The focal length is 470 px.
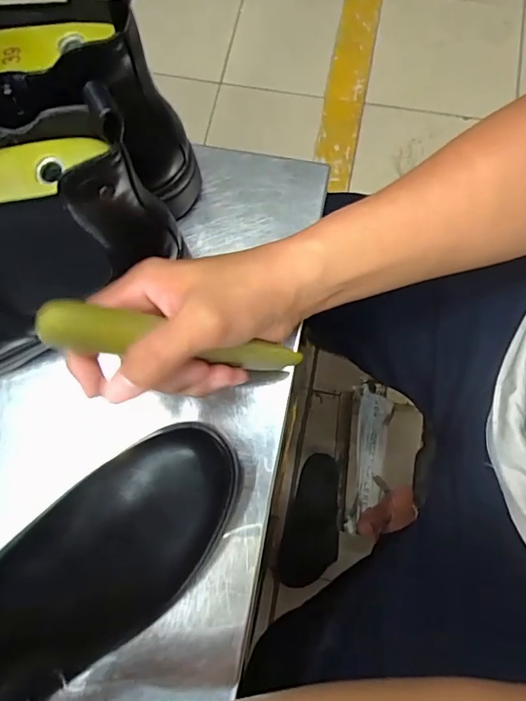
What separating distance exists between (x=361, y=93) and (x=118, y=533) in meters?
1.325

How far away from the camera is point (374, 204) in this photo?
289 millimetres

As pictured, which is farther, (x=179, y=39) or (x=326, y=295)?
(x=179, y=39)

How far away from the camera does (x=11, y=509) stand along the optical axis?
1.042 feet

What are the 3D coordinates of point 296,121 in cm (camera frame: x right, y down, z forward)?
(9.1, -62.9, 129.7)

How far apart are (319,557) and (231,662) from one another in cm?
72.9

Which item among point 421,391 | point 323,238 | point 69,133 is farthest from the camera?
point 421,391

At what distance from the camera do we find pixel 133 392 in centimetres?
24.9

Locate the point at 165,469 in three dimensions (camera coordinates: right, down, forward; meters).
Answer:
(-0.060, 0.074, 0.293)

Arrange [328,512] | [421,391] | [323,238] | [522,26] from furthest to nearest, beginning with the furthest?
[522,26] > [328,512] > [421,391] > [323,238]

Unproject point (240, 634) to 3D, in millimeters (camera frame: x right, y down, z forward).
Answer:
(-15, 189, 315)

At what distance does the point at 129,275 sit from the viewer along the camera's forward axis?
0.264 m

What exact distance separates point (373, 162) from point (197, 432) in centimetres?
110.6

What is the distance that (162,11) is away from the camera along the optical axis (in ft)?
4.498

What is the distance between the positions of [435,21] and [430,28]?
1.31 inches

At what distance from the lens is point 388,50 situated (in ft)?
4.216

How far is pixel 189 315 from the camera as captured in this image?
24.0 centimetres

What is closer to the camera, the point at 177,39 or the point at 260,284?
the point at 260,284

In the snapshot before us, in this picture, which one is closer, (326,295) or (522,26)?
(326,295)

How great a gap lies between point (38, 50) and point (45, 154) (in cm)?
6.3

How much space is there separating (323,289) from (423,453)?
0.282 m

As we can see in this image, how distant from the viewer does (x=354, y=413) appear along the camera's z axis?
1077mm

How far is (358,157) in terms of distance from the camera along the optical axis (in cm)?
123.0
